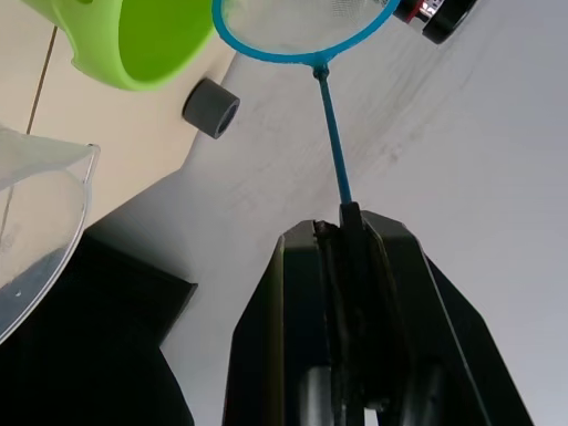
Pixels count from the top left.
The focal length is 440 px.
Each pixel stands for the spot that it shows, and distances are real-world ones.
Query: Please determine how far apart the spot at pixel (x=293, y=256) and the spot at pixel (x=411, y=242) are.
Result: 0.8 inches
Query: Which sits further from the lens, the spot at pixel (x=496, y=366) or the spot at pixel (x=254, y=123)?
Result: the spot at pixel (x=254, y=123)
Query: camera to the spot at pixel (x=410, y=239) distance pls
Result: 2.9 inches
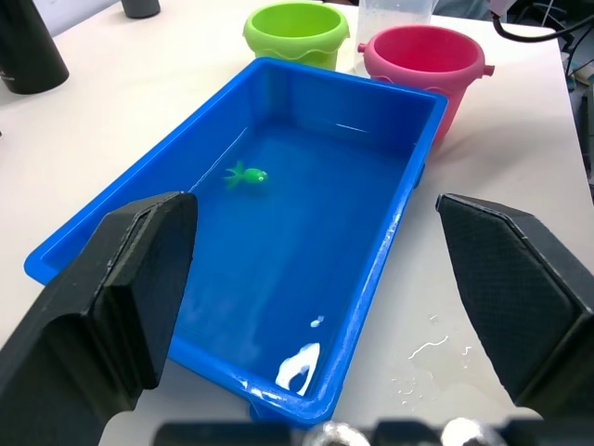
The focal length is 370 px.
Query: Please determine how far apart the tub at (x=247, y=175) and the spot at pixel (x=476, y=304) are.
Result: 11.1 inches
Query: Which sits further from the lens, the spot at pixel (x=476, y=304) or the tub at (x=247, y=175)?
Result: the tub at (x=247, y=175)
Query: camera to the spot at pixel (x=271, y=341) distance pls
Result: 9.1 inches
